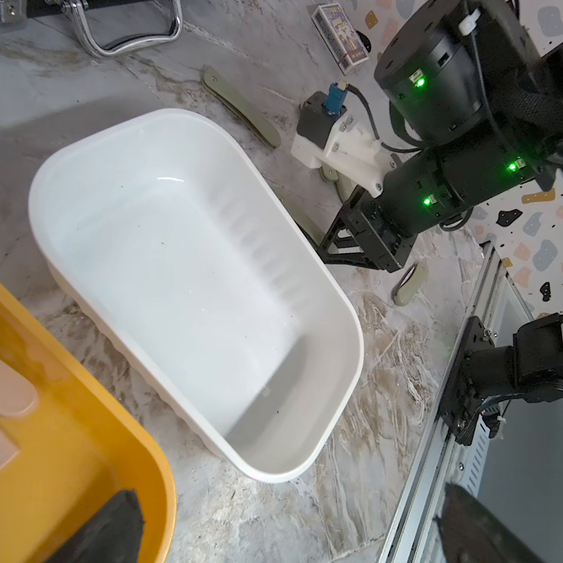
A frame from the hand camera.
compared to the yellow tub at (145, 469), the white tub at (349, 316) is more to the right in this shot.
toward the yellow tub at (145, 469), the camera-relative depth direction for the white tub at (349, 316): closer
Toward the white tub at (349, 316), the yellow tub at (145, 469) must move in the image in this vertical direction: up.
